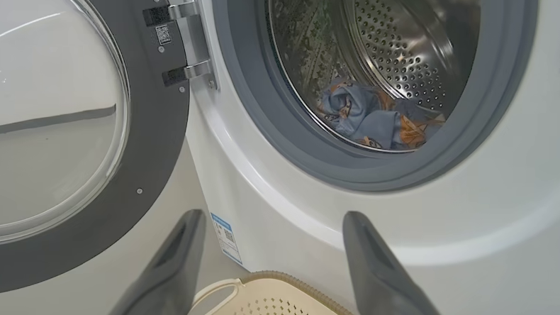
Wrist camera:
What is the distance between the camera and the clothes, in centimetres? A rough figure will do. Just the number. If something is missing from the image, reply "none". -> 49
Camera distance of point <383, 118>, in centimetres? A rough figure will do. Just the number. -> 48
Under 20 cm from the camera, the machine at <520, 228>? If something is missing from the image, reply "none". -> no
